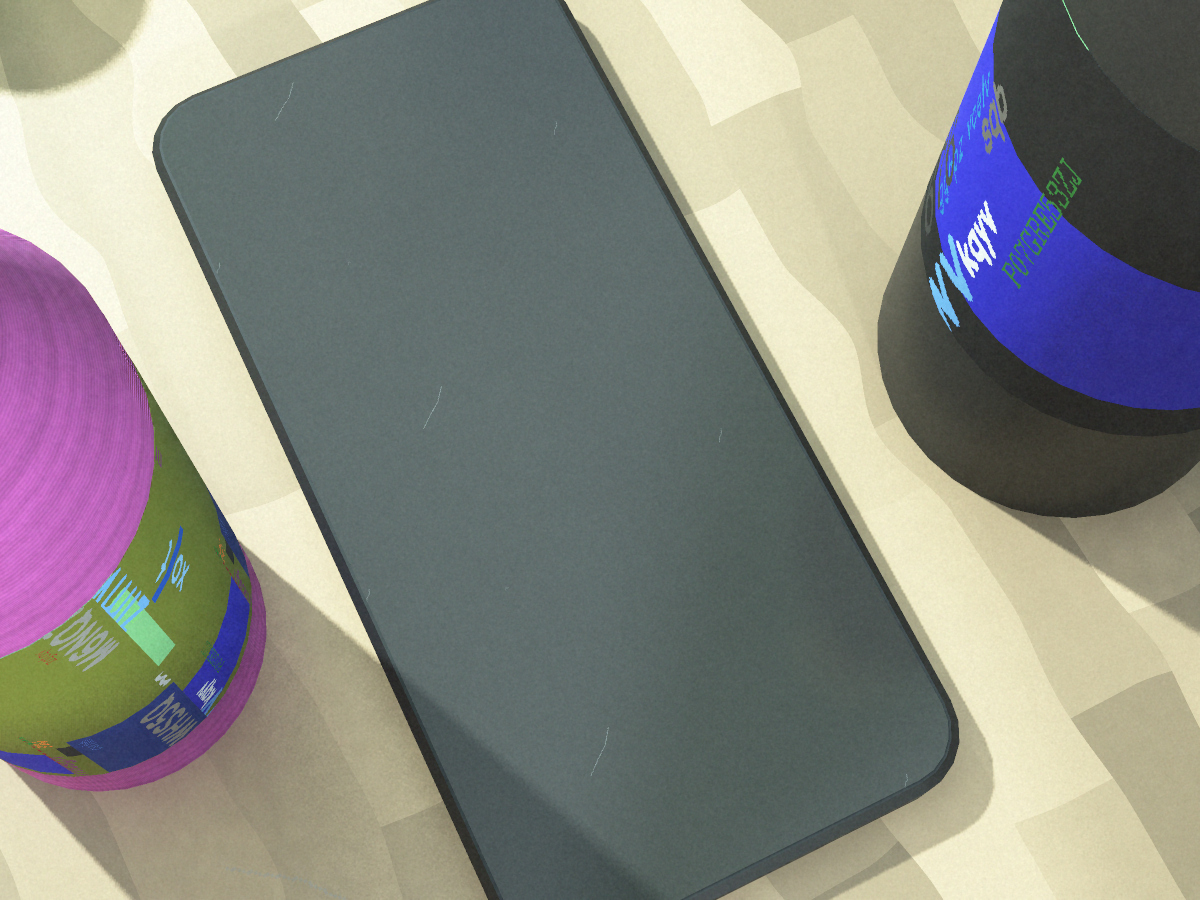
what's the gap in depth from point column 1081, row 178 to point column 955, row 554 -> 3.4 inches.
Depth reading at point column 35, row 234? -> 12.3 inches.
How far does the camera sit from point column 581, row 779? -> 10.8 inches.
How far is point column 220, row 882 from me, looking through this camera? -> 10.9 inches.
